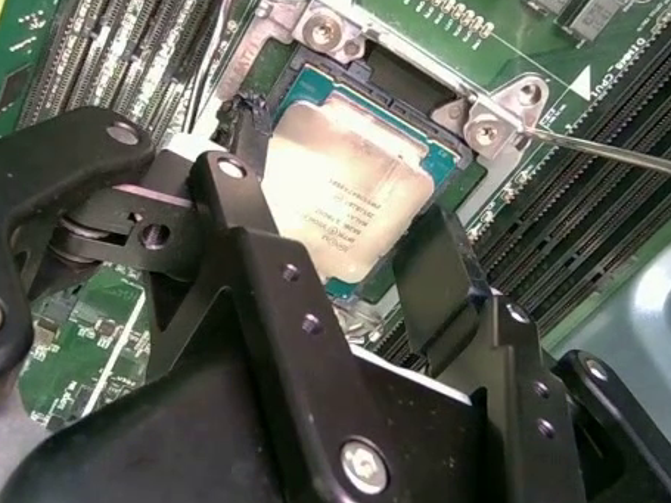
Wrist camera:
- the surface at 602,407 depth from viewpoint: 11.3 centimetres
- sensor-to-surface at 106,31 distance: 13.0 centimetres
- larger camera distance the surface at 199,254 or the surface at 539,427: the surface at 199,254
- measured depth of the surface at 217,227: 9.8 centimetres
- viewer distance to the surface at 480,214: 16.3 centimetres
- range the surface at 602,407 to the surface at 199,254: 8.1 centimetres
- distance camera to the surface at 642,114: 14.9 centimetres
